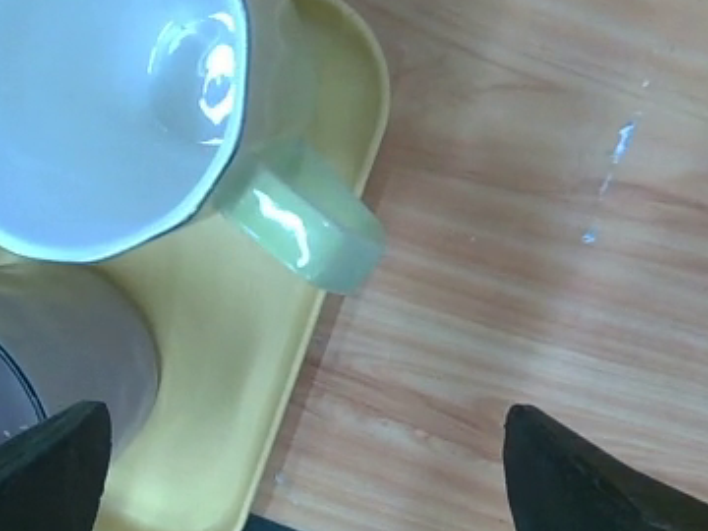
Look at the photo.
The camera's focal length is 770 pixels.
Tell me the distance from the viewpoint to point x=282, y=530. Tell me briefly.
The camera is separated from point x=282, y=530 by 30.2 centimetres.
Tell me the distance from the viewpoint to point x=559, y=343. Tell me briefly.
The camera is separated from point x=559, y=343 by 26.8 centimetres.
Tell me the distance from the viewpoint to point x=176, y=333. Tell me briefly.
The camera is separated from point x=176, y=333 by 28.6 centimetres.
Tell me the distance from the viewpoint to point x=56, y=295. Tell me briefly.
The camera is separated from point x=56, y=295 by 24.7 centimetres.
Tell me the distance from the viewpoint to point x=10, y=136. Tell me briefly.
The camera is separated from point x=10, y=136 by 18.1 centimetres.
Tell me the distance from the viewpoint to point x=244, y=457. Tell me briefly.
The camera is separated from point x=244, y=457 by 28.9 centimetres.
Looking at this photo, what's the depth of point x=109, y=353? Tell me briefly.
In this image, the depth of point x=109, y=353 is roughly 25.1 centimetres.
